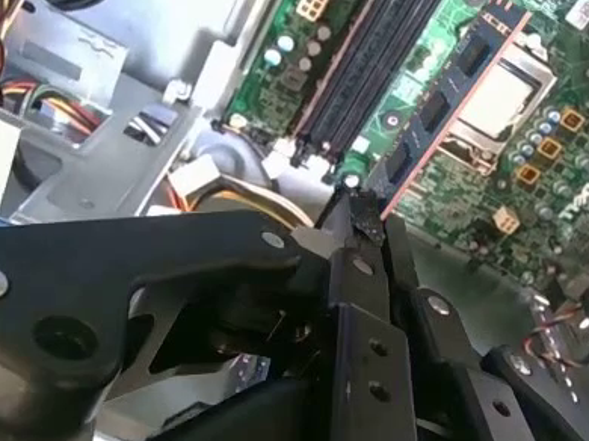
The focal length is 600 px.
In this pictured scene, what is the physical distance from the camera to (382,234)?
0.145 meters

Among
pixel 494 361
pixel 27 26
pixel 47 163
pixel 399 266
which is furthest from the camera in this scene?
pixel 27 26

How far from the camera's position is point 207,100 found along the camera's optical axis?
1.105ft

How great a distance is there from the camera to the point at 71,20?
0.275 m

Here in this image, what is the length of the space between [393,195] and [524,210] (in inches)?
8.56

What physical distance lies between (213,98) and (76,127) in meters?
0.081

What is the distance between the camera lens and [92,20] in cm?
33.5

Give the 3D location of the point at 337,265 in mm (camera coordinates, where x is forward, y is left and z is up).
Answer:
(120, -9, -9)

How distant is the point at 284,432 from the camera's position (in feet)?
0.250

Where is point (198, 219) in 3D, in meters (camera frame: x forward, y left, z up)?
(0.107, 0.017, 0.000)

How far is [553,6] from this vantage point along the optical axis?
0.291 m

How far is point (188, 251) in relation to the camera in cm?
9.5

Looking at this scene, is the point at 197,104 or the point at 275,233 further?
the point at 197,104

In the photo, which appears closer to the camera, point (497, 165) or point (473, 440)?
point (473, 440)

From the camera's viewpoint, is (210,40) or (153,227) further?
(210,40)

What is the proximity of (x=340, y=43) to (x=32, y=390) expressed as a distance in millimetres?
269

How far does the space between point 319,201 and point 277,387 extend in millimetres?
286

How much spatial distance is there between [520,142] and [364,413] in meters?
0.285

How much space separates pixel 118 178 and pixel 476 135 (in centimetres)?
18.7

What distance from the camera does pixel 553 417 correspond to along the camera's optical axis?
9.8 cm

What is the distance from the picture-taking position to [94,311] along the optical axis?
76mm

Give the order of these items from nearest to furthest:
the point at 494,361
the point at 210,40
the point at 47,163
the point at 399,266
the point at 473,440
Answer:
the point at 473,440
the point at 494,361
the point at 399,266
the point at 47,163
the point at 210,40

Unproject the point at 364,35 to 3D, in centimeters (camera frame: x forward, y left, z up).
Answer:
(30.0, -3.5, 9.1)
